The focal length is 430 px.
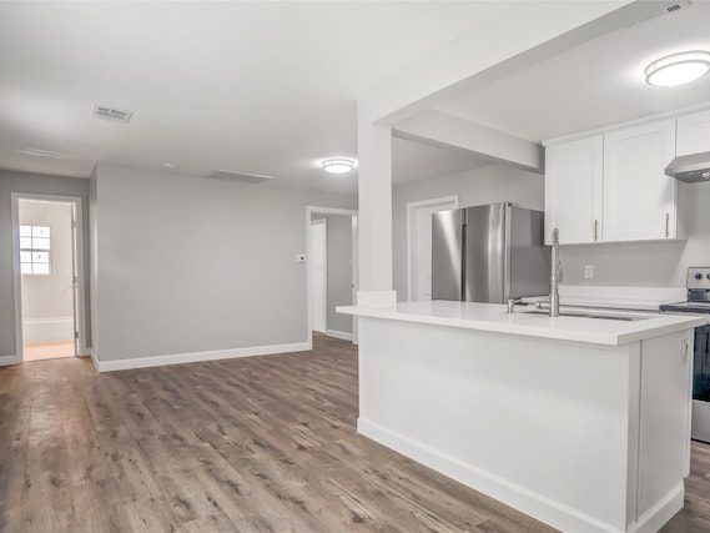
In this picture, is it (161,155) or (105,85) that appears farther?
(161,155)

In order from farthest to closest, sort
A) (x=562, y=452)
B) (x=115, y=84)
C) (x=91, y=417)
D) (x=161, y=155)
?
(x=161, y=155) > (x=91, y=417) > (x=115, y=84) > (x=562, y=452)

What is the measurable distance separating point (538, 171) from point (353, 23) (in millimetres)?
2842

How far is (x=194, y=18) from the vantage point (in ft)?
6.77

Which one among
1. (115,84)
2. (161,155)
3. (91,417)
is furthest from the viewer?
(161,155)

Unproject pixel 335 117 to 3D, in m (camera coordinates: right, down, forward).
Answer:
(-0.16, -1.17, 3.41)

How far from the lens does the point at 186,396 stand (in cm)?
393

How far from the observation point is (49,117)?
342 centimetres

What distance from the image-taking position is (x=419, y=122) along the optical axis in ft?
10.3

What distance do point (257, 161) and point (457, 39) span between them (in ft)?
9.84

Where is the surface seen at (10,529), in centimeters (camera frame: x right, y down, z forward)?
(-151, 115, 191)

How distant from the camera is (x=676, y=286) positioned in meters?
3.53

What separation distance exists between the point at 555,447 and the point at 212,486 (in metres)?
1.71

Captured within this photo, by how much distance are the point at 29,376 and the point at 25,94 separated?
3.28 m

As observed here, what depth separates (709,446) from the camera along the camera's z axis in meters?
2.77

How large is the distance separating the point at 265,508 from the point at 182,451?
0.93 metres

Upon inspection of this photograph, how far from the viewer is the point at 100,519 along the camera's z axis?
1983mm

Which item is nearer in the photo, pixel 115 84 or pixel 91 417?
pixel 115 84

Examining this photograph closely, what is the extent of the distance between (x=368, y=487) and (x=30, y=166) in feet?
17.6

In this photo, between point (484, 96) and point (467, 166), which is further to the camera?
point (467, 166)

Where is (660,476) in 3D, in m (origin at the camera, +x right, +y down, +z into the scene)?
(1.33, 0.91, 1.87)

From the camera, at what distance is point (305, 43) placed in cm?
229

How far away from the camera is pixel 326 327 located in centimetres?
773
